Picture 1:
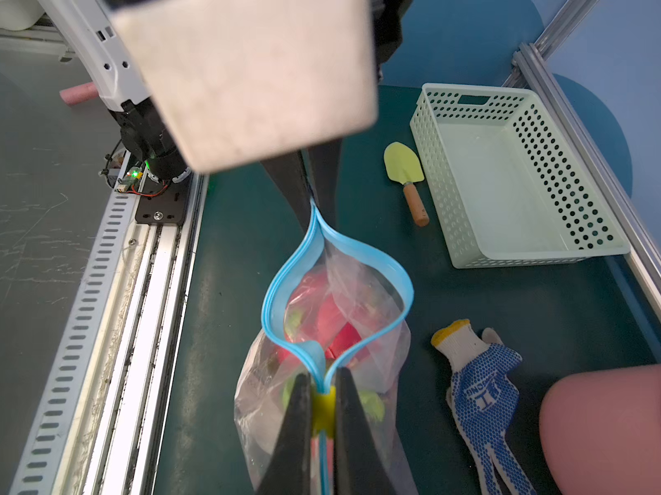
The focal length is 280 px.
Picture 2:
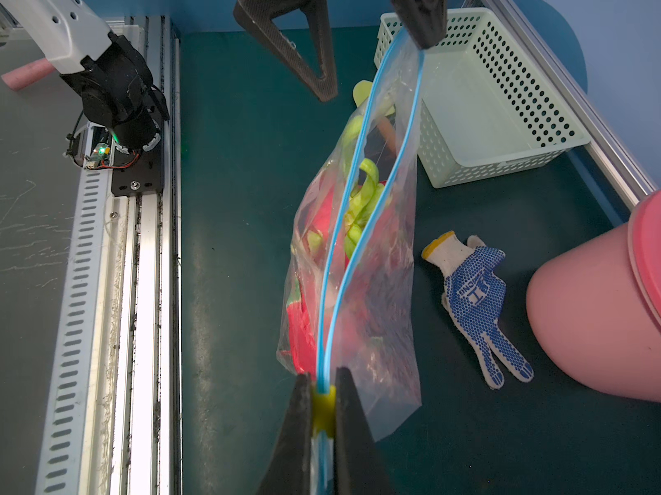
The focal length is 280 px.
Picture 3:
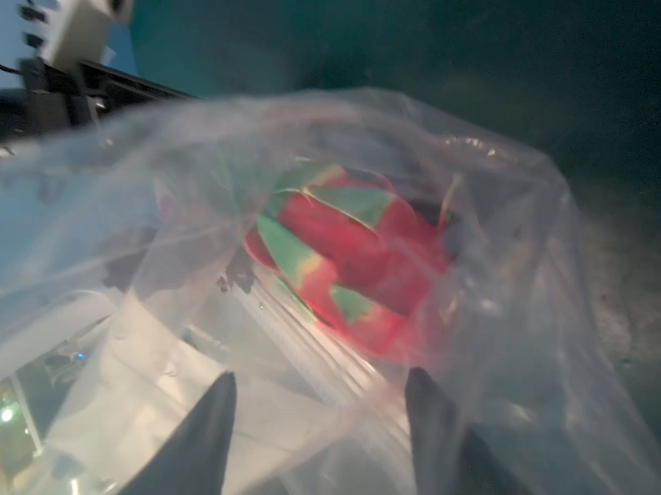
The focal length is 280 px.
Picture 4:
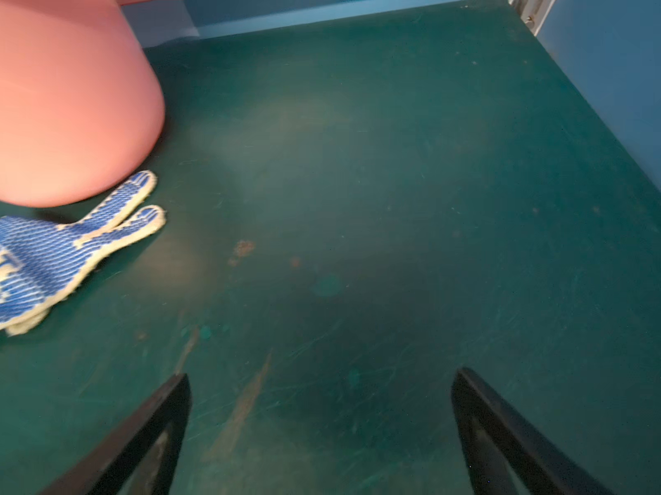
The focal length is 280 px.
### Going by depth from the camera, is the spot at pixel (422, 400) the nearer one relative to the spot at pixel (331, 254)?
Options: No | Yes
Yes

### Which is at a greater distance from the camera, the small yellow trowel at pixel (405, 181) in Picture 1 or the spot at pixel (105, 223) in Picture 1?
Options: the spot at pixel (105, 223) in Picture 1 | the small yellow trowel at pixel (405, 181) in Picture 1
the small yellow trowel at pixel (405, 181) in Picture 1

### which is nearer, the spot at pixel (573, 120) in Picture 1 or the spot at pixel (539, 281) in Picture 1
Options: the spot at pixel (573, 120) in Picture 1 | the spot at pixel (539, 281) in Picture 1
the spot at pixel (539, 281) in Picture 1

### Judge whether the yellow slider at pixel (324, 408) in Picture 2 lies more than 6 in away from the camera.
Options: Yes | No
No

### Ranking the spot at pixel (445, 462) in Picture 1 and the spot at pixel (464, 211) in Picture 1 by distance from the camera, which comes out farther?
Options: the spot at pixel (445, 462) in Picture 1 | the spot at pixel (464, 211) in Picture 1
the spot at pixel (464, 211) in Picture 1

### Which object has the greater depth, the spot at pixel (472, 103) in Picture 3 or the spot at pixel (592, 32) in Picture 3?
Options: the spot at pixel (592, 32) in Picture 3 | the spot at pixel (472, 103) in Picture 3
the spot at pixel (472, 103) in Picture 3

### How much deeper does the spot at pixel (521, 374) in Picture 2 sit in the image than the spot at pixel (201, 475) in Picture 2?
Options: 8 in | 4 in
4 in

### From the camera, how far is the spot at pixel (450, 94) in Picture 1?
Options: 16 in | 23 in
23 in

